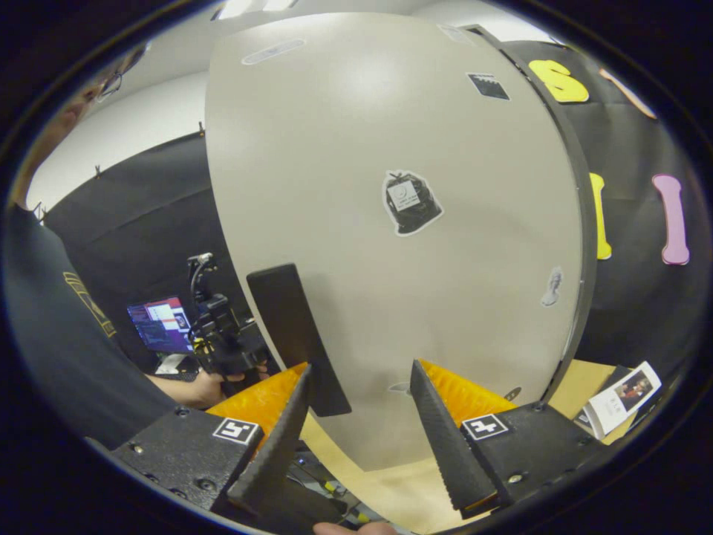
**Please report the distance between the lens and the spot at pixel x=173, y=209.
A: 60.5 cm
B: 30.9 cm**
A

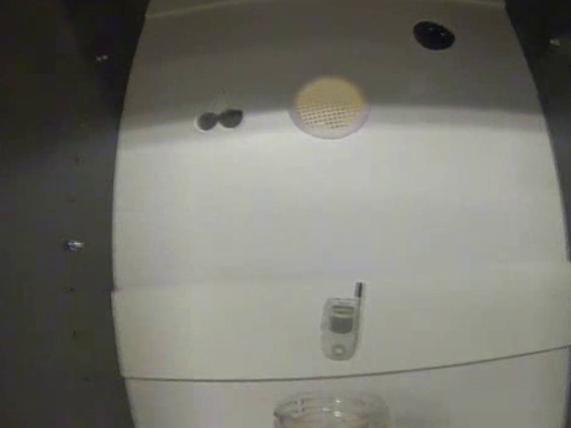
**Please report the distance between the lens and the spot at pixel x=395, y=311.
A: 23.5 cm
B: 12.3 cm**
A

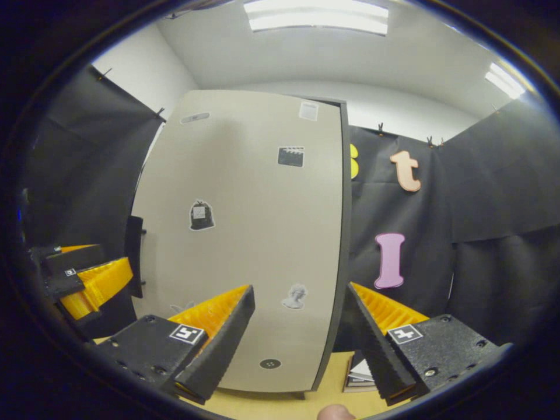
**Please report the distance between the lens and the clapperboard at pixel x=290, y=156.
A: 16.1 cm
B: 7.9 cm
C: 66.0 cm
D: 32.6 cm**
D

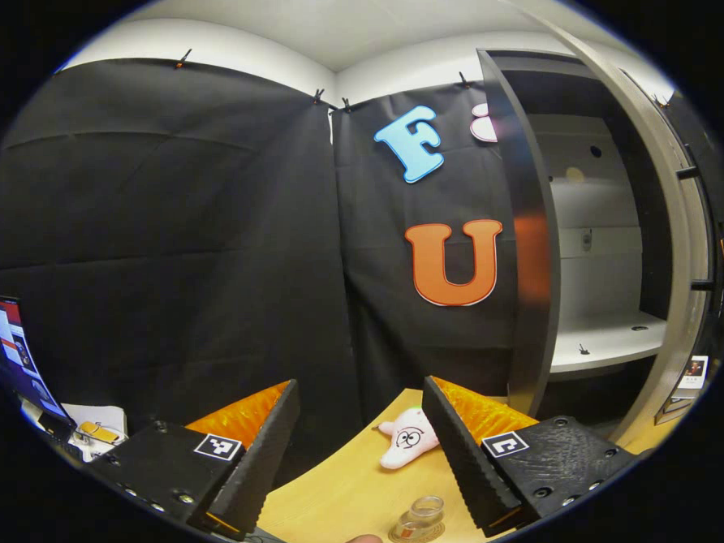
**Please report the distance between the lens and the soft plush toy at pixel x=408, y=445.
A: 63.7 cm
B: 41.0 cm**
B

